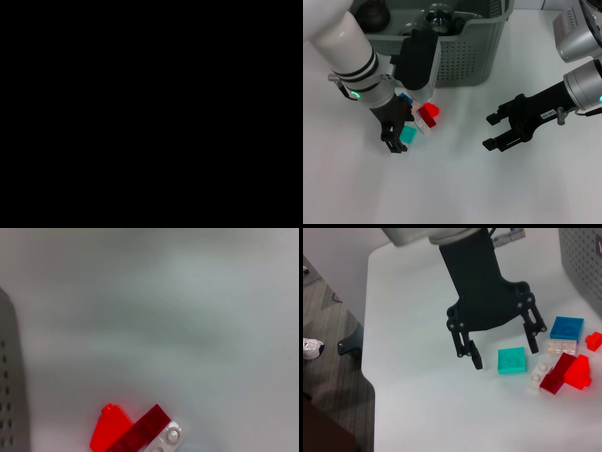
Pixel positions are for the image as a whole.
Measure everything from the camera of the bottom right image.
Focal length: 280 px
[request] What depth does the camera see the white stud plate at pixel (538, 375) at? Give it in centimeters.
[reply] Around 31.5cm.
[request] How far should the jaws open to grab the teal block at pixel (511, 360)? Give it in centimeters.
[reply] Around 3.3cm across.
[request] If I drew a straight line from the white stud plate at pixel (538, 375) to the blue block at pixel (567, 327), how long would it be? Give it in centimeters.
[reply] Estimated: 7.2cm.
